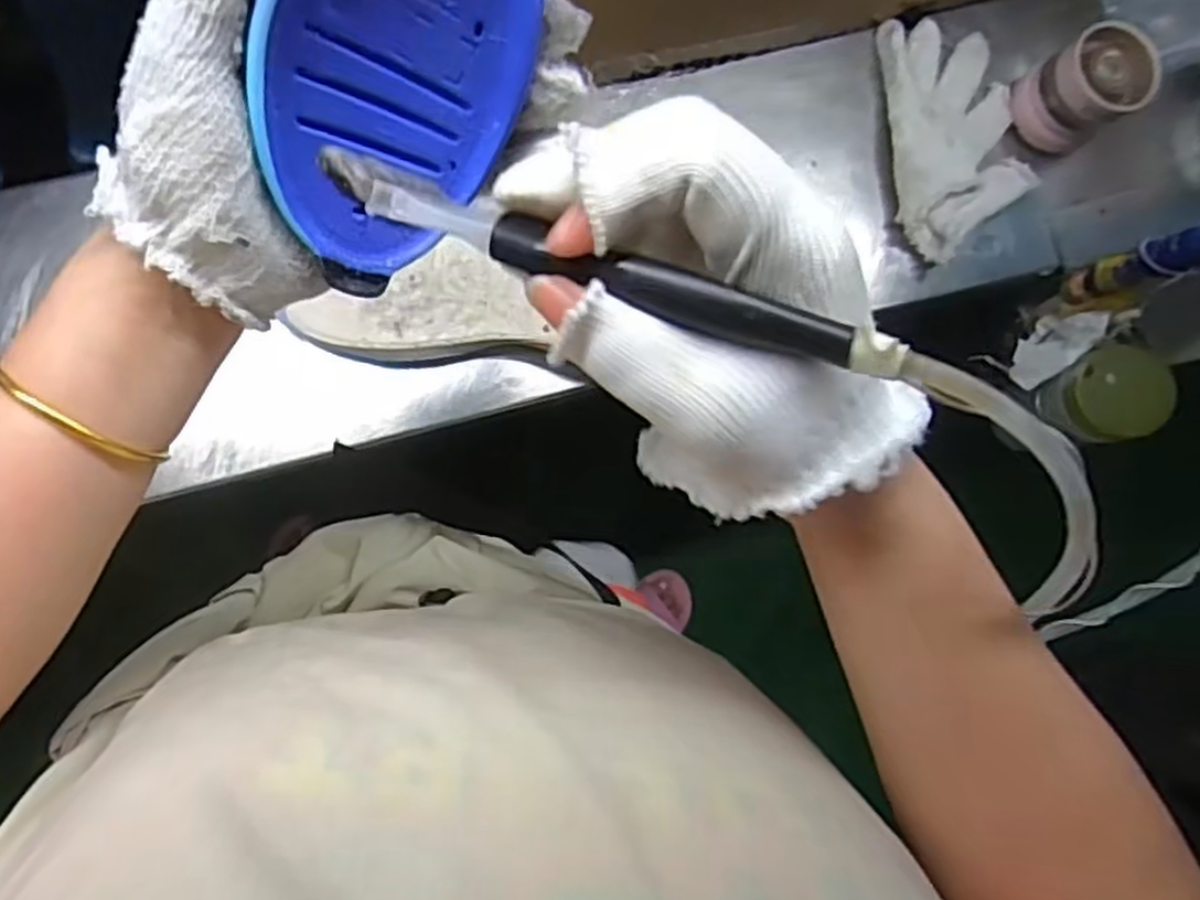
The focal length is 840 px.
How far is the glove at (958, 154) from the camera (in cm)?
63.2
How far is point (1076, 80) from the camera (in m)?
0.587
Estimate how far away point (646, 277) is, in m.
0.218
